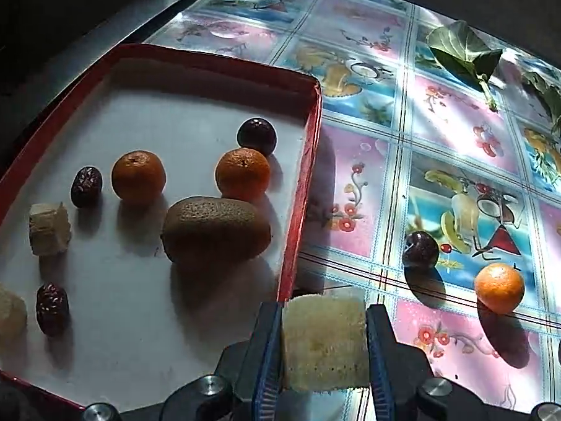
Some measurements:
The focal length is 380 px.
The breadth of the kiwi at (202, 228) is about three centimetres.
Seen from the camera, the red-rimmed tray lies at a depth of eighteen centimetres.
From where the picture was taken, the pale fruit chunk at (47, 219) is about eighteen centimetres away.
